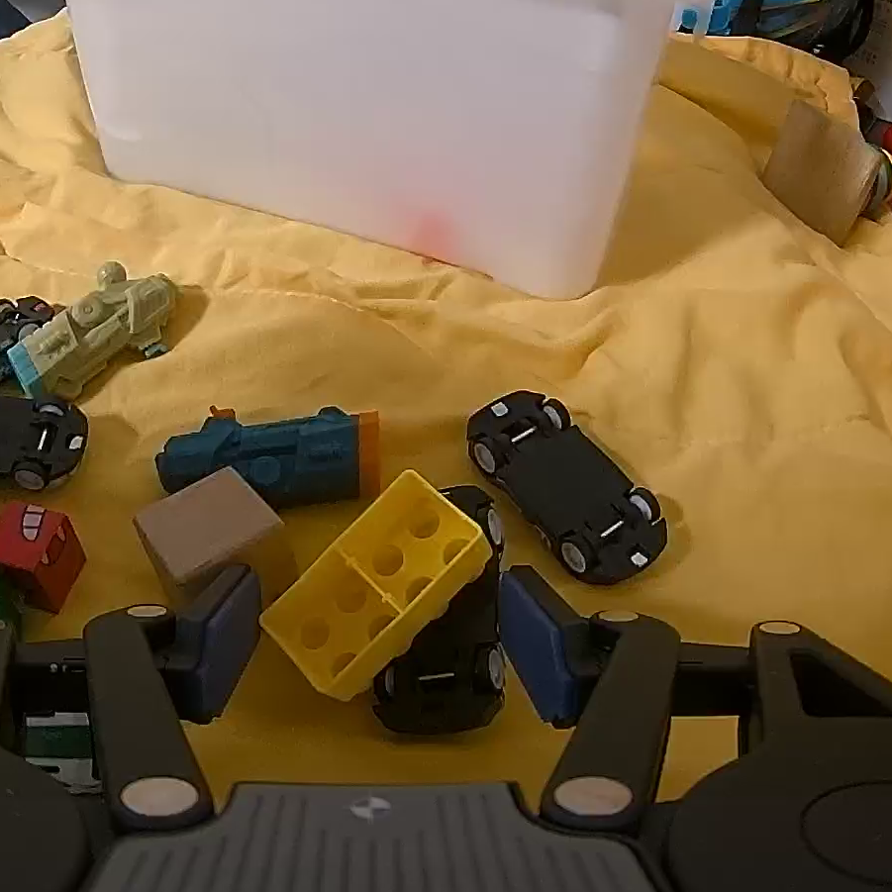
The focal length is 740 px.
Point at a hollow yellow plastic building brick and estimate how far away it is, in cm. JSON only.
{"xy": [381, 596], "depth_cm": 14.7}
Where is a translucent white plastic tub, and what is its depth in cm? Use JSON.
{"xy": [371, 71], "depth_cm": 23.6}
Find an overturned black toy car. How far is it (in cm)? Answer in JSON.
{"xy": [450, 665], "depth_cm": 15.4}
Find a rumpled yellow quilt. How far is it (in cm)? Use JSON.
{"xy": [738, 378], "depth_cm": 22.8}
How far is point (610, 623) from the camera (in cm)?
9.3
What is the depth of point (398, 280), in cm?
26.7
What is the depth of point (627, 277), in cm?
28.3
